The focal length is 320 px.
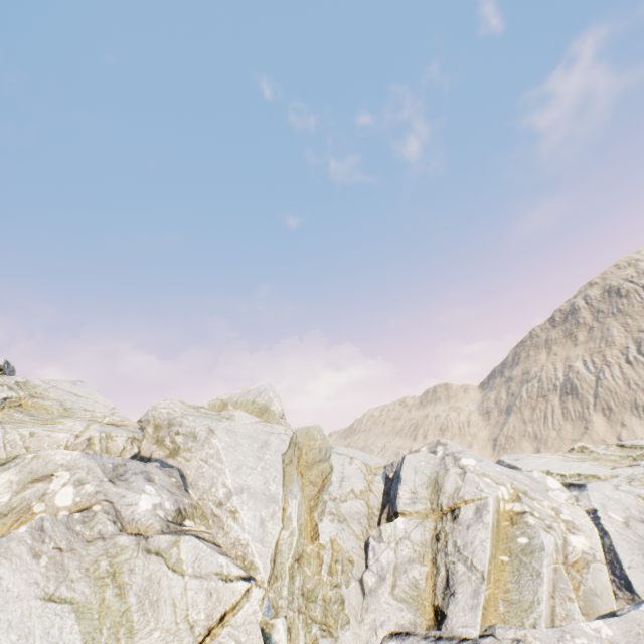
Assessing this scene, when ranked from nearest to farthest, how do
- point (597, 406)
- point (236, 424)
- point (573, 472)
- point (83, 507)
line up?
point (83, 507) → point (236, 424) → point (573, 472) → point (597, 406)

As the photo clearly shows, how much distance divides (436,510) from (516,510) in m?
2.83

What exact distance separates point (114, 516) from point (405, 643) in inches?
354

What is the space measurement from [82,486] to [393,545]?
10.6 metres

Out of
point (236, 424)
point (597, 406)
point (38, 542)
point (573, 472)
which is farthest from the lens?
point (597, 406)

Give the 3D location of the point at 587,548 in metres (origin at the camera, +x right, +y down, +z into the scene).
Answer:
(8.78, 7.51, 10.66)

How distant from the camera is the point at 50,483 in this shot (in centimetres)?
984

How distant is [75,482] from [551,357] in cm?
9535

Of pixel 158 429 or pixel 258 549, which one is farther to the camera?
pixel 158 429

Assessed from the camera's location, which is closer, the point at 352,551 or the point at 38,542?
the point at 38,542

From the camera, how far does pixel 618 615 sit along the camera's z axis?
8258 millimetres

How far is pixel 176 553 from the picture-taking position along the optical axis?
9289 mm

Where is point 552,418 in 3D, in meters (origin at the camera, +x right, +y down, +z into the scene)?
(45.14, 18.78, 62.94)

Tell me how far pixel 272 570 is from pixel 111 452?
26.9 ft

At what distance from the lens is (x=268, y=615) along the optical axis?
8.88 meters

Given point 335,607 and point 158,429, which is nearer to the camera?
point 335,607

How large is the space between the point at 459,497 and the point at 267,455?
786 cm

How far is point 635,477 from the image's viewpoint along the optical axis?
19.2 metres

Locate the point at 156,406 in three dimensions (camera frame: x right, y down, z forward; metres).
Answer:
(-8.10, 4.11, 15.76)

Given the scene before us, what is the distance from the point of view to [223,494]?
11469 millimetres

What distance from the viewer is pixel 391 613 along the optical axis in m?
9.73

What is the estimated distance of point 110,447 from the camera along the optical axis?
43.6 ft

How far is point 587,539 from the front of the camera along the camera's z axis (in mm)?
10867
